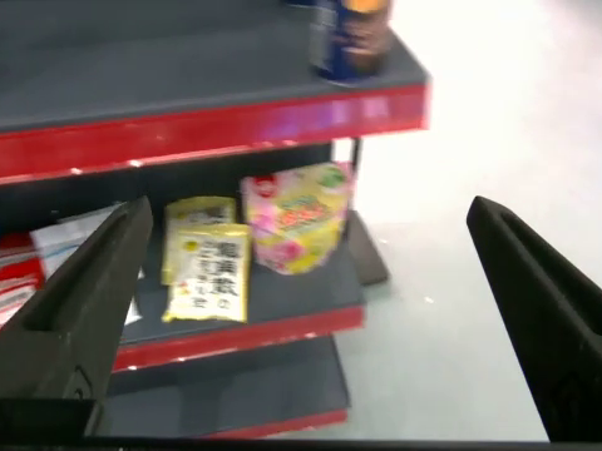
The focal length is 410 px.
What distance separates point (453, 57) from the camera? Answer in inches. 86 inches.
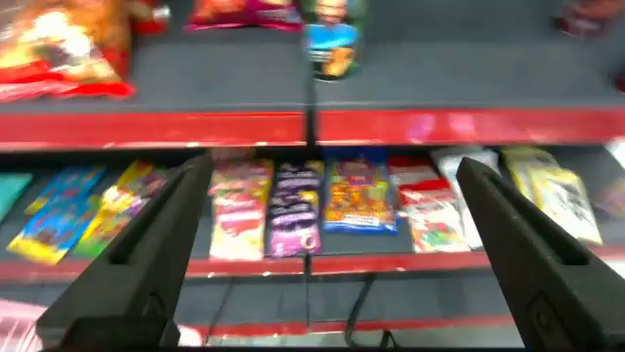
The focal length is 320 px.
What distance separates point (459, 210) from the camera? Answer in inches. 29 inches.
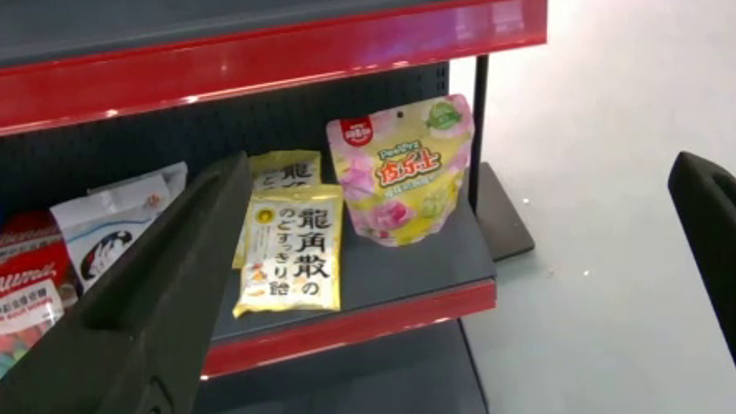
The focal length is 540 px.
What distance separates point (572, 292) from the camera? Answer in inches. 52 inches.
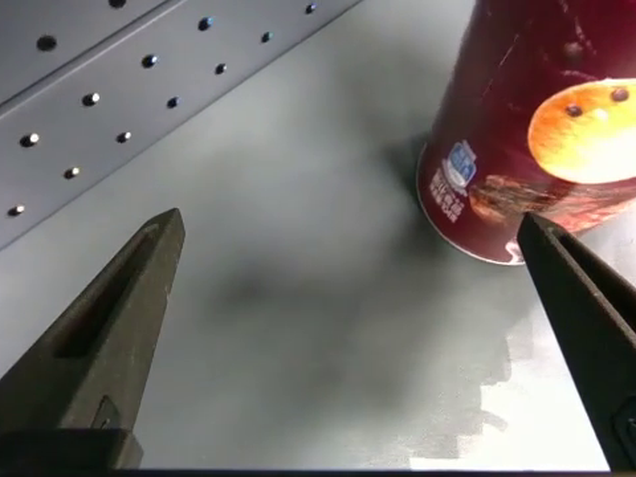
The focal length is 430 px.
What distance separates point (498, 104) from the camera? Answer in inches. 4 inches.
